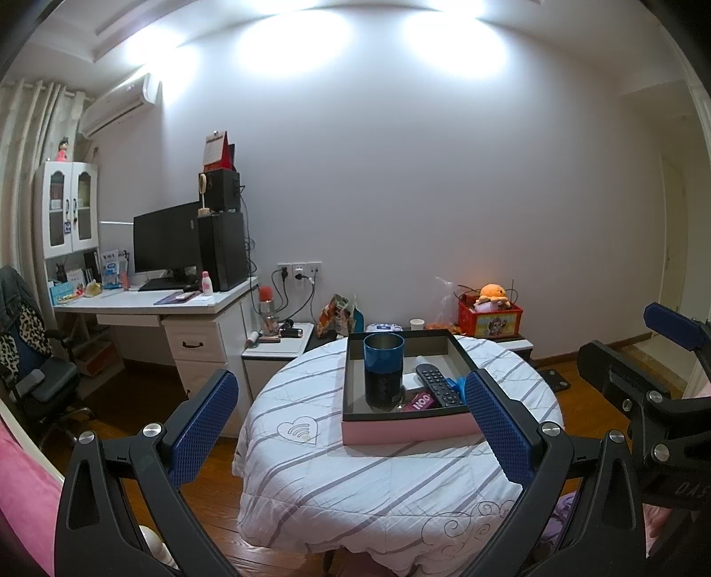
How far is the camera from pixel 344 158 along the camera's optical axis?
130.2cm

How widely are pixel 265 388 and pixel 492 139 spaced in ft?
5.330

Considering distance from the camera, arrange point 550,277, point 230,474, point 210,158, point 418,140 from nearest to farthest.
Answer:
point 230,474, point 210,158, point 418,140, point 550,277

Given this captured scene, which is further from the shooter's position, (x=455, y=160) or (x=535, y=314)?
(x=535, y=314)

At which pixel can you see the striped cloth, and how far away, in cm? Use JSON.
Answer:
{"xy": [296, 432], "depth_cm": 36.8}

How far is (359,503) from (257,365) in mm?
1051

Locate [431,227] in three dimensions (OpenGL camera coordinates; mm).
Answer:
(446, 343, -1375)

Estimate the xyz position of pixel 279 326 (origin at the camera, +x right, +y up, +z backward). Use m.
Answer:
(-0.361, -0.186, -1.422)

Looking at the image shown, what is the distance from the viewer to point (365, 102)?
121.6 cm

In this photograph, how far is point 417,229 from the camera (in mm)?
1382

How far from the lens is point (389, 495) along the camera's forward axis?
251 millimetres

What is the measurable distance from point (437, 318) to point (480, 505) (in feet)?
4.378

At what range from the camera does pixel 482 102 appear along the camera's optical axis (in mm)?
1171

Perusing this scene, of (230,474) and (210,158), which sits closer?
(230,474)

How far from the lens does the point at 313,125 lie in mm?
1259

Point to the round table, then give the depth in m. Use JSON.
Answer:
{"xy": [310, 479], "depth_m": 0.282}

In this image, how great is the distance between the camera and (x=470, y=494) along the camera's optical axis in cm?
23.0

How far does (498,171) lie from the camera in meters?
1.273

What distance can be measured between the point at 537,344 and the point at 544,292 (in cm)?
36.6
